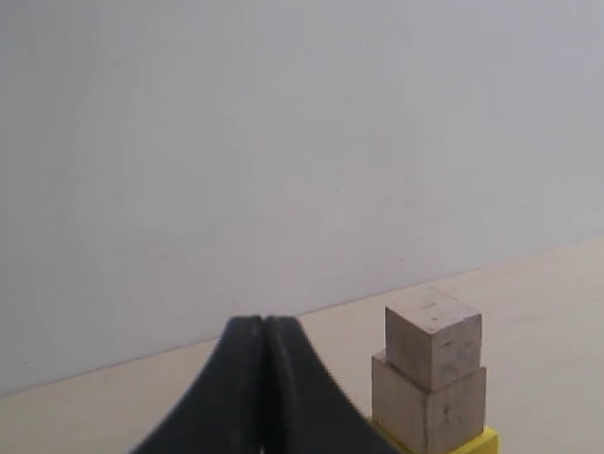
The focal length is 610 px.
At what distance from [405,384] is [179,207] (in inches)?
16.31

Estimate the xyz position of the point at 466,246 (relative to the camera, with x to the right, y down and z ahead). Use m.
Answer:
(0.237, 0.028, 0.906)

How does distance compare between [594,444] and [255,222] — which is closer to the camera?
[594,444]

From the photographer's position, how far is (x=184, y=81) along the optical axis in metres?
0.67

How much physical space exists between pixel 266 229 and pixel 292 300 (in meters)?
0.11

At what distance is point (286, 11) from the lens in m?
0.69

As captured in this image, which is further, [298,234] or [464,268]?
[464,268]

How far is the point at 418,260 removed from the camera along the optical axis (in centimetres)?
87.7

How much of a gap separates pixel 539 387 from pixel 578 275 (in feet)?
0.93

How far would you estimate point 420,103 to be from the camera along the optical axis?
799 mm

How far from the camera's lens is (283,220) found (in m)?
0.77

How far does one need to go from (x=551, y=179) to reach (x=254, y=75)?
49.2 cm

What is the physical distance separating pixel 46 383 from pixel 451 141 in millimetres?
594

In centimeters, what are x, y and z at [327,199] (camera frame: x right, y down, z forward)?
(3.3, -3.5, 78.7)

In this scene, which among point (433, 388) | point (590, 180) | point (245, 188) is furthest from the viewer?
point (590, 180)

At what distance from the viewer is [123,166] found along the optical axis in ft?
2.19

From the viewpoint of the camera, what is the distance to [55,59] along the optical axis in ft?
1.99

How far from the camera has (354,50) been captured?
0.74 m

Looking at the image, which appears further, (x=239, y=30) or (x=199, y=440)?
(x=239, y=30)

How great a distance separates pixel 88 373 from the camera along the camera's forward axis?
721 millimetres

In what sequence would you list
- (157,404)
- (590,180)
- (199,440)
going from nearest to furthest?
1. (199,440)
2. (157,404)
3. (590,180)

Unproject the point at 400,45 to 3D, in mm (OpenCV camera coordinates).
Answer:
(122, -225, 760)

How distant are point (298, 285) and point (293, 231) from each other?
76 mm
